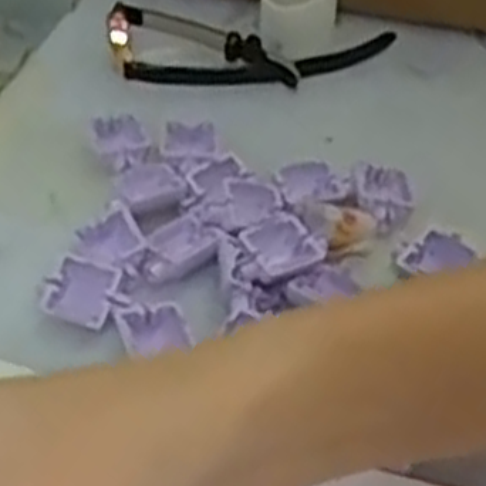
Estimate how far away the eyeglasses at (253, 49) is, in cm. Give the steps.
Endpoints: (105, 19), (385, 50)
Physical size ≈ 10.4 cm
Size in the image = √((385 − 105)² + (50 − 19)²) = 282 px
Focal length ≈ 1090 px
Depth = focal length × physical size / size in the image = 1090 × 10.4 / 282 = 40.2 cm
